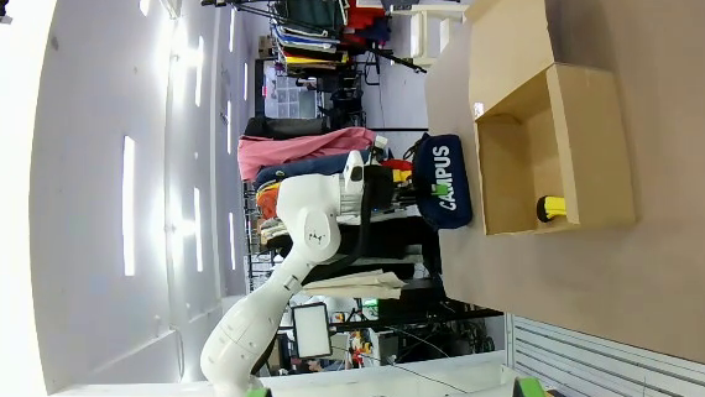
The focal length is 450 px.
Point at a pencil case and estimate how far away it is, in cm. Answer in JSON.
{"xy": [437, 181], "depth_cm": 91.1}
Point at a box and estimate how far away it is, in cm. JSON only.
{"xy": [585, 144], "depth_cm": 43.3}
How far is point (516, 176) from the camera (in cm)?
66.4
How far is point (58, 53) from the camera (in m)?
1.792
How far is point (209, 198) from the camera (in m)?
5.762
